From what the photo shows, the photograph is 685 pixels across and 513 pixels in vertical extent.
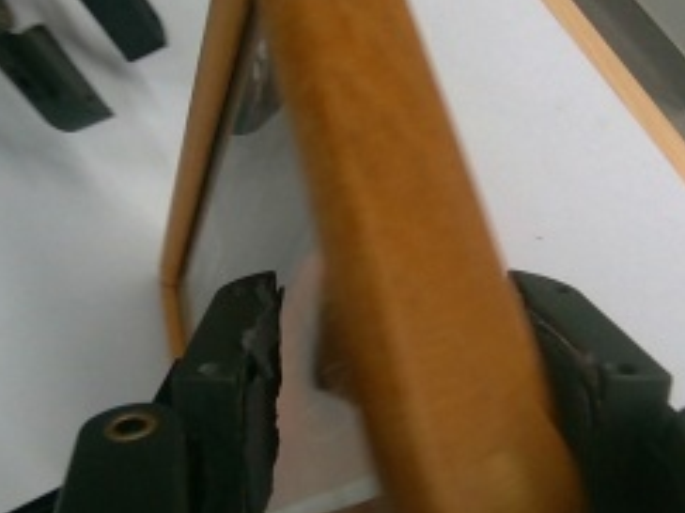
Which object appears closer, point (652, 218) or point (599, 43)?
point (652, 218)

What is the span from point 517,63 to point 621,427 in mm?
341

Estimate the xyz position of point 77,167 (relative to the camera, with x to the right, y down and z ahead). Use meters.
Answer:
(-0.110, -0.037, 0.255)

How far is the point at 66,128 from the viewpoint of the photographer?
0.223m

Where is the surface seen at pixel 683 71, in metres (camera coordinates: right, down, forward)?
(0.822, -0.444, 1.496)

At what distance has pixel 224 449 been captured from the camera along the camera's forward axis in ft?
0.242

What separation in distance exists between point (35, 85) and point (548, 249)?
9.59 inches

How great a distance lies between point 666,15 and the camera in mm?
1481

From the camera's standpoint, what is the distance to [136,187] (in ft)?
0.855

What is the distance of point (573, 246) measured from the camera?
32.5 cm

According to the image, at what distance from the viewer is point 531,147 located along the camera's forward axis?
348mm

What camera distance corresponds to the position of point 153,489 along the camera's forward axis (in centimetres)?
6.0

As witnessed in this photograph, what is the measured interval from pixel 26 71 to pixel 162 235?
0.077 m

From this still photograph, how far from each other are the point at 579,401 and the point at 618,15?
5.517ft

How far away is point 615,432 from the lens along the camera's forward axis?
0.074 m

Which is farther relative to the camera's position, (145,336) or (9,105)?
(9,105)

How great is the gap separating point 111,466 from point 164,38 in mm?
236

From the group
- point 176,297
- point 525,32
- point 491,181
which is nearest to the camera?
point 176,297

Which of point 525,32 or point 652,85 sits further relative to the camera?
point 652,85

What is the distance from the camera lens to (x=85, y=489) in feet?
0.195

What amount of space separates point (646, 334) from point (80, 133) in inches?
11.36

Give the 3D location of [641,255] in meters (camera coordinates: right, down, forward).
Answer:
(0.165, -0.001, 0.338)

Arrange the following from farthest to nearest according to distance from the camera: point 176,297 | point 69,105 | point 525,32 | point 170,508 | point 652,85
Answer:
point 652,85, point 525,32, point 176,297, point 69,105, point 170,508
